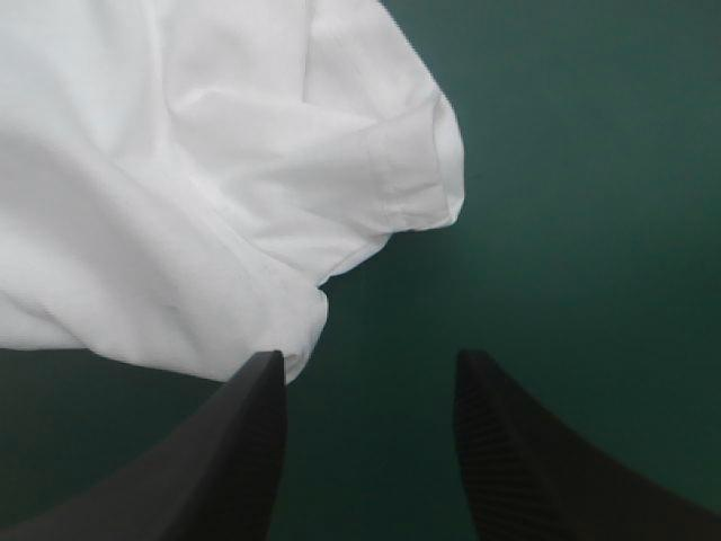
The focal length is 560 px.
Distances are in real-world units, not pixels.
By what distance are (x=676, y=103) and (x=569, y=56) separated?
4.5cm

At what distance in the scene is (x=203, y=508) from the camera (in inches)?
2.64

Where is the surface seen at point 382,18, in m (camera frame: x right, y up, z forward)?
(0.008, 0.078, 0.193)

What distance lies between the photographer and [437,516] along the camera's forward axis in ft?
0.773

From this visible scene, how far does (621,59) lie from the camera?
0.216 metres

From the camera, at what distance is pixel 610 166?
219 mm

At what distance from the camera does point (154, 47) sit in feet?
0.626

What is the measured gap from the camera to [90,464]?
0.751ft

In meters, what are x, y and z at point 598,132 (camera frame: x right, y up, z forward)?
(0.093, 0.044, 0.218)

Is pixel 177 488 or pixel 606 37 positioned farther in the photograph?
pixel 606 37

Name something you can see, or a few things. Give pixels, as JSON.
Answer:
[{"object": "T-shirt", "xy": [192, 192]}]

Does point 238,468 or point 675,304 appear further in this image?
point 675,304

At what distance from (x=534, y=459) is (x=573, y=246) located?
16.1 centimetres

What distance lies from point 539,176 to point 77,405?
0.675 ft

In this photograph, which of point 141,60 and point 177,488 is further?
point 141,60

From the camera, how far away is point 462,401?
11.1cm

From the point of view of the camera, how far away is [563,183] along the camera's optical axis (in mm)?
220

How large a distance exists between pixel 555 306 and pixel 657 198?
0.187 ft
